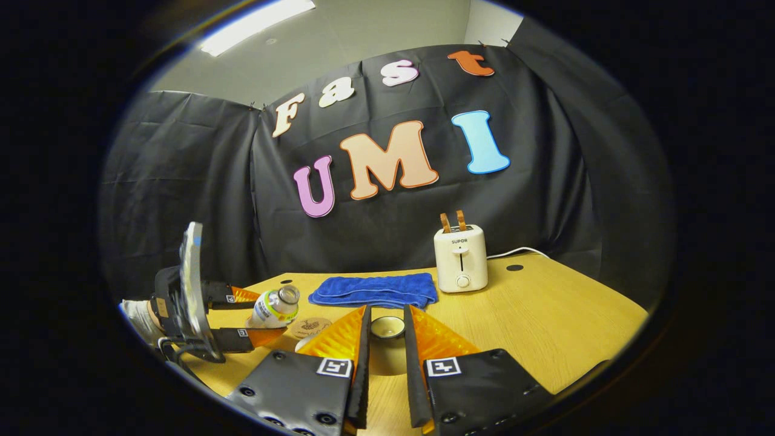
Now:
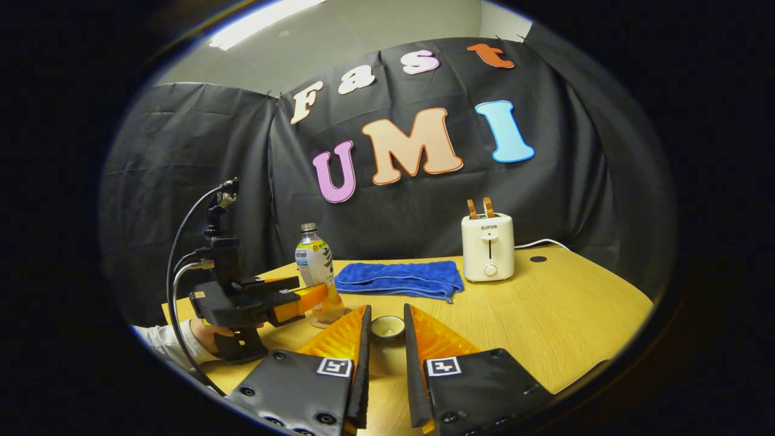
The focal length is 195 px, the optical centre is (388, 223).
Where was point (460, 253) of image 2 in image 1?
[434, 265]
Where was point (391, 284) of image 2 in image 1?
[367, 297]
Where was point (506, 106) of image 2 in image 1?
[482, 116]
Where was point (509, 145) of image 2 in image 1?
[484, 156]
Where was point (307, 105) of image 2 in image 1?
[289, 118]
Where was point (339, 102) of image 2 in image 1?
[320, 115]
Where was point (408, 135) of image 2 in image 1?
[384, 150]
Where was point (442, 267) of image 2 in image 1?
[417, 280]
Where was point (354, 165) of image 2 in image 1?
[333, 179]
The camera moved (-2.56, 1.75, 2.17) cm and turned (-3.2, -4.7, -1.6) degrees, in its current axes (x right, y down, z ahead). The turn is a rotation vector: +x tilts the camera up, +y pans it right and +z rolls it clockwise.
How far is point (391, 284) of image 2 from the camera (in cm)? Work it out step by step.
In image 1: (367, 297)
Lens distortion: too large to triangulate
Depth ≈ 44.1 cm
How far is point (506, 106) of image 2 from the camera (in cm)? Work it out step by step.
In image 1: (482, 116)
Lens distortion: too large to triangulate
Depth ≈ 56.3 cm
